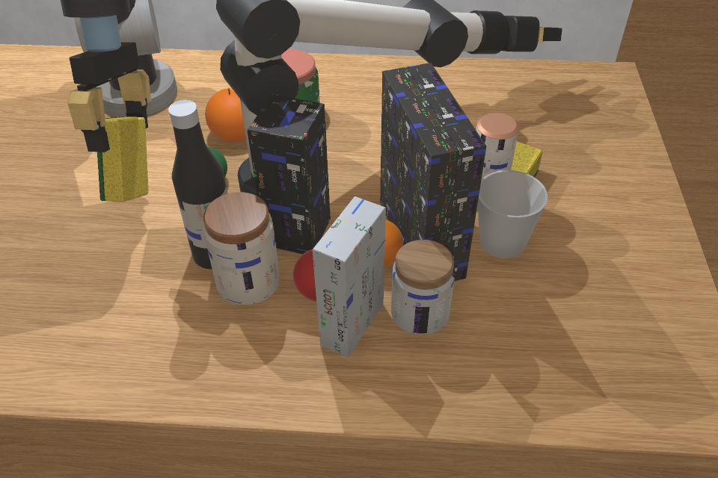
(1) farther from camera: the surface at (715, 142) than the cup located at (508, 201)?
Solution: Yes.
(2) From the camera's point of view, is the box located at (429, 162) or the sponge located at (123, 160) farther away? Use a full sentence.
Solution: Of the sponge located at (123, 160) and the box located at (429, 162), the more distant from the viewpoint is the sponge.
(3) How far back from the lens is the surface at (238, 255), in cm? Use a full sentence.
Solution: The range from the camera to the surface at (238, 255) is 80.5 cm.
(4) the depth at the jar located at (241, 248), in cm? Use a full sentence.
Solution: The camera's distance to the jar located at (241, 248) comes out to 79.9 cm.
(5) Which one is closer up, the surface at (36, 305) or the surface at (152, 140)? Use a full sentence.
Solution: Of the surface at (36, 305) and the surface at (152, 140), the one in front from the camera's view is the surface at (36, 305).
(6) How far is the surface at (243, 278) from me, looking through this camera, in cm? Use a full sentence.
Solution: The surface at (243, 278) appears at a camera distance of 83.3 cm.
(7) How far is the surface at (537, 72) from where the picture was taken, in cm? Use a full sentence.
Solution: The image puts the surface at (537, 72) at a depth of 121.9 cm.
